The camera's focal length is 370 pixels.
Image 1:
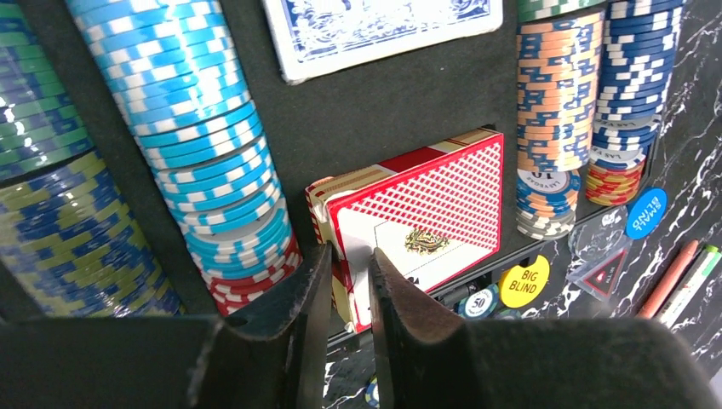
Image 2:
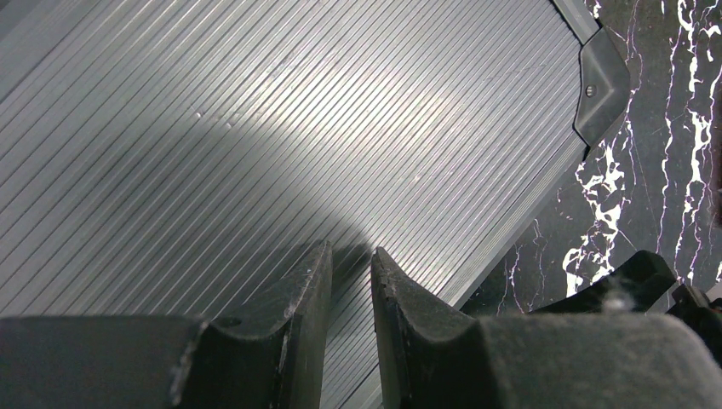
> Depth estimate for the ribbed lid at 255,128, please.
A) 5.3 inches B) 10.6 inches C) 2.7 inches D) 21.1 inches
A) 5.3 inches
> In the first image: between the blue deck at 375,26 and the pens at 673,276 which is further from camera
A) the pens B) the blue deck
A) the pens
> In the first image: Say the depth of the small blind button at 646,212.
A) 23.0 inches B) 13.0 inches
B) 13.0 inches
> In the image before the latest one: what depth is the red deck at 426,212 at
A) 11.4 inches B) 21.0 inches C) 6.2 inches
C) 6.2 inches
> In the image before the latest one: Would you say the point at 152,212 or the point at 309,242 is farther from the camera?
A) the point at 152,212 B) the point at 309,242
B) the point at 309,242
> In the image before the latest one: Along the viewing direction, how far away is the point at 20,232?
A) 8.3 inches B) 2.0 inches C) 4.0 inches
C) 4.0 inches
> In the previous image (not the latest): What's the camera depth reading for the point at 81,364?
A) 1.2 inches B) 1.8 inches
A) 1.2 inches
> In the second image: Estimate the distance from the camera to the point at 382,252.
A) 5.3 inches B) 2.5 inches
A) 5.3 inches
